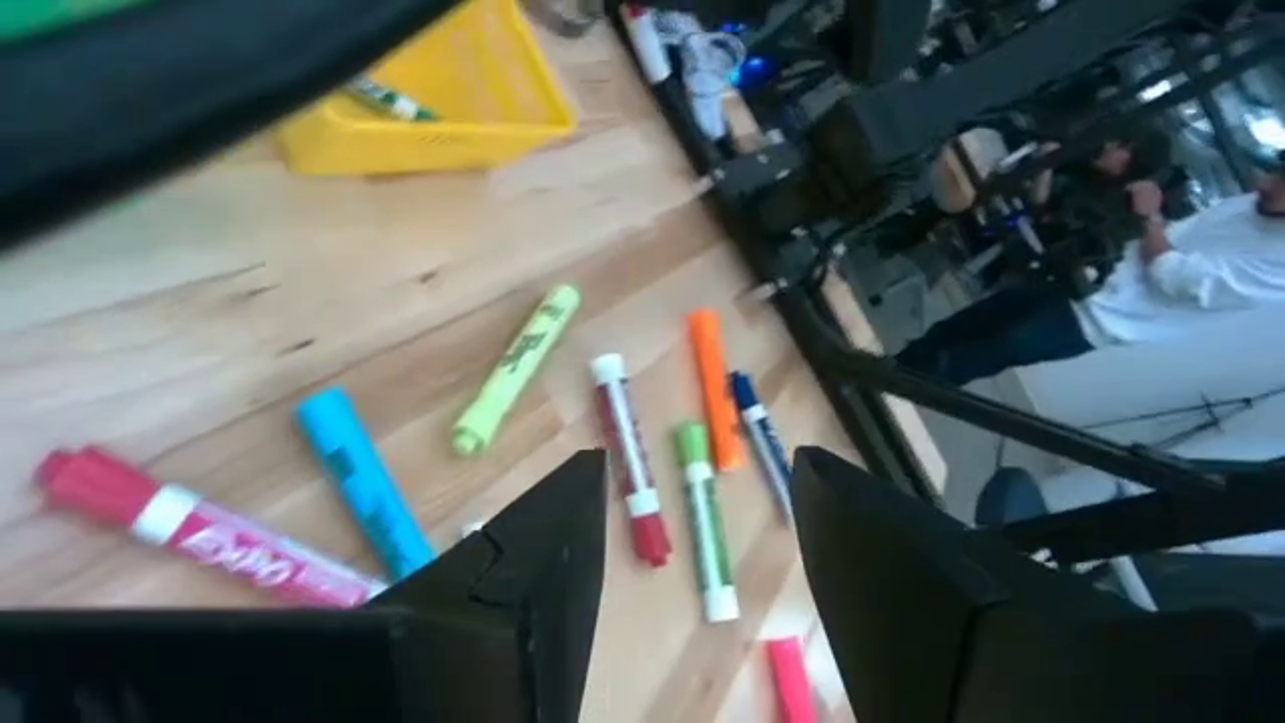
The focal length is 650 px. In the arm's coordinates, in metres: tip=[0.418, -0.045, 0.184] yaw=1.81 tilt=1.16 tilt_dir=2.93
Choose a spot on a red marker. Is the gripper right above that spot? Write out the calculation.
Red marker: pixel (91, 483)
Where the gripper would land: (284, 657)
Offset right in the picture ≈ -0.073 m
Offset up in the picture ≈ 0.034 m
Picture right, in the arm's axes = (cos(yaw), sin(yaw)) = (cos(1.81), sin(1.81)) = (-0.237, 0.972)
Picture up, in the arm's axes = (-sin(yaw), cos(yaw)) = (-0.972, -0.237)
Move = offset right × picture right + offset up × picture up = -0.073 × (-0.237, 0.972) + 0.034 × (-0.972, -0.237) = (-0.016, -0.079) m
New position = tip + move = (0.418, -0.045) + (-0.016, -0.079) = (0.402, -0.124) m
Distance to move = √((-0.016)² + (-0.079)²) = 0.081 m
Lined up (within 0.02 m)? 0.081 ≥ 0.02, so no
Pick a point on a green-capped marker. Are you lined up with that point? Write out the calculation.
Green-capped marker: pixel (689, 434)
Where the gripper would land: (284, 657)
Offset right in the picture ≈ 0.193 m
Offset up in the picture ≈ 0.157 m
Picture right, in the arm's axes = (cos(yaw), sin(yaw)) = (cos(1.81), sin(1.81)) = (-0.237, 0.972)
Picture up, in the arm's axes = (-sin(yaw), cos(yaw)) = (-0.972, -0.237)
Move = offset right × picture right + offset up × picture up = 0.193 × (-0.237, 0.972) + 0.157 × (-0.972, -0.237) = (-0.198, 0.150) m
New position = tip + move = (0.418, -0.045) + (-0.198, 0.150) = (0.220, 0.105) m
Distance to move = √((-0.198)² + 0.150²) = 0.248 m
Lined up (within 0.02 m)? 0.248 ≥ 0.02, so no
